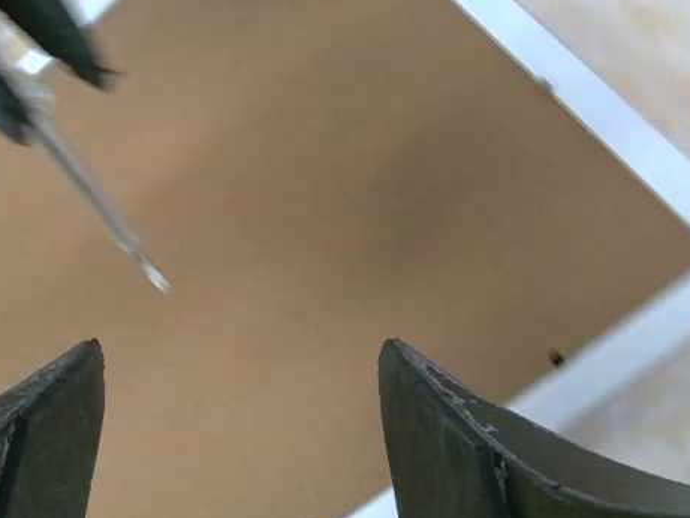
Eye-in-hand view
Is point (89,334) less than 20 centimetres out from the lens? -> No.
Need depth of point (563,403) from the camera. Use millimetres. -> Close to 269 millimetres.
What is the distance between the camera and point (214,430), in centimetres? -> Its depth is about 30.5 centimetres.
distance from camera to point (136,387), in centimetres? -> It's roughly 32.0 centimetres from the lens.
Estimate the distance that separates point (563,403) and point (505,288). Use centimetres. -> 5.2 centimetres or so.
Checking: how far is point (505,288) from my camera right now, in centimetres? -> Approximately 28.7 centimetres.
